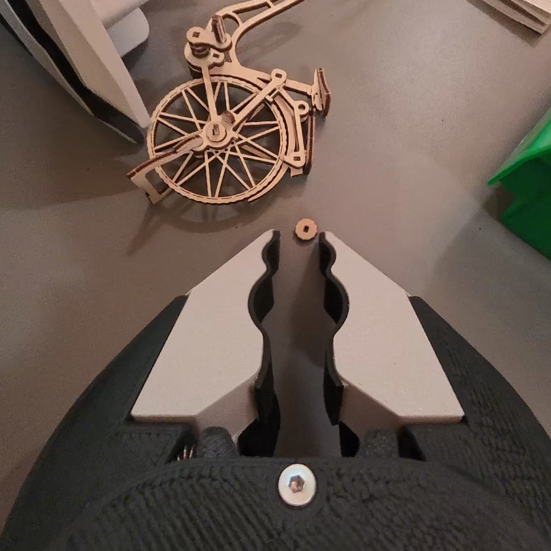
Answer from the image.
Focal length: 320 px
true distance the surface at (223, 146) to the surface at (501, 196): 138 mm
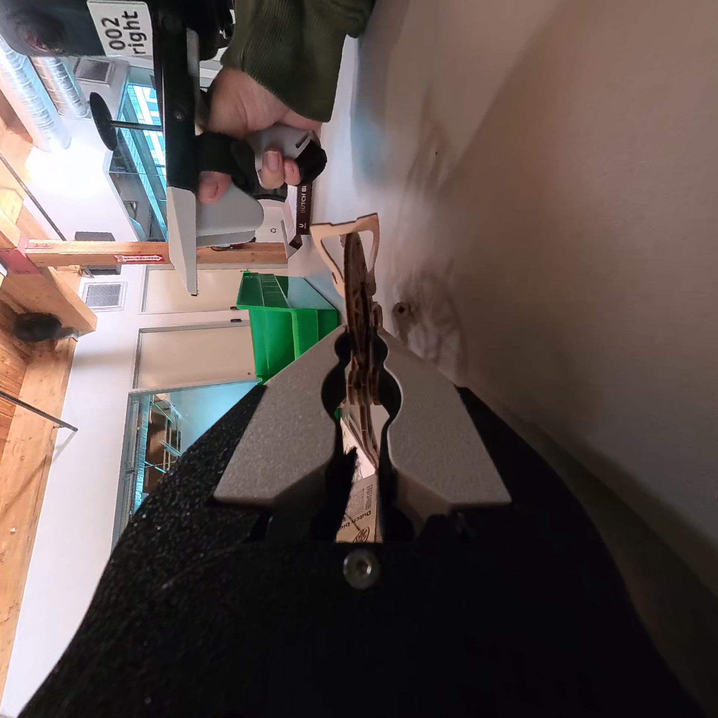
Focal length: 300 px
true distance the surface at (463, 80) to the surface at (6, 401): 4951 mm
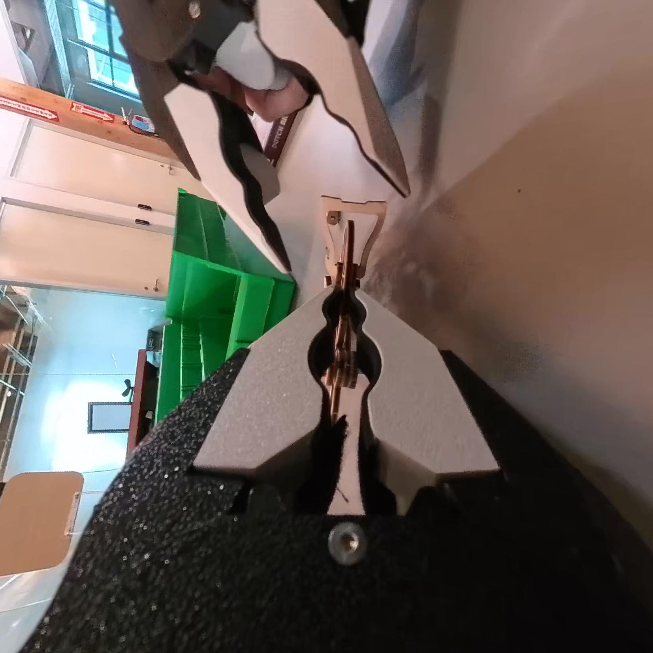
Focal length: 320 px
true distance the surface at (426, 175) to the surface at (115, 224): 4862 mm
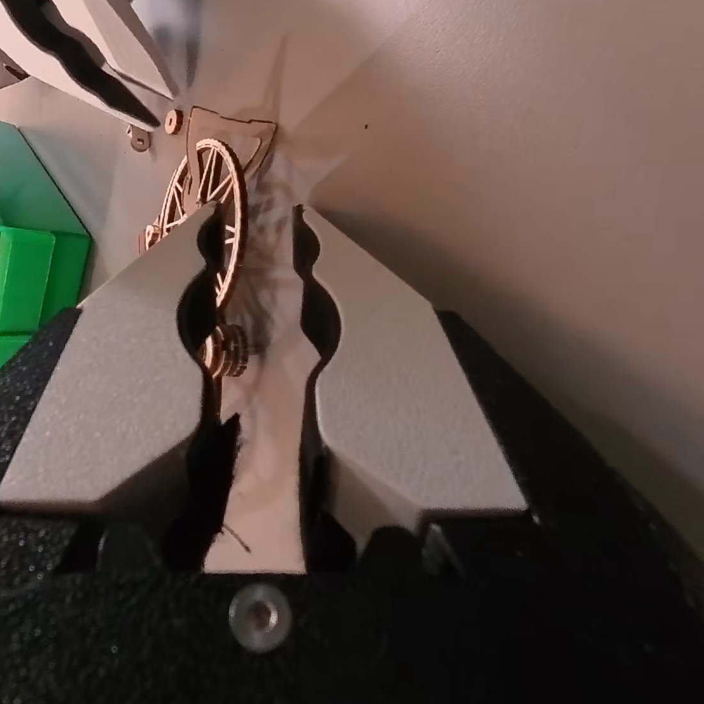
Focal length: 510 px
true distance the surface at (169, 545) to the surface at (91, 427): 128 mm
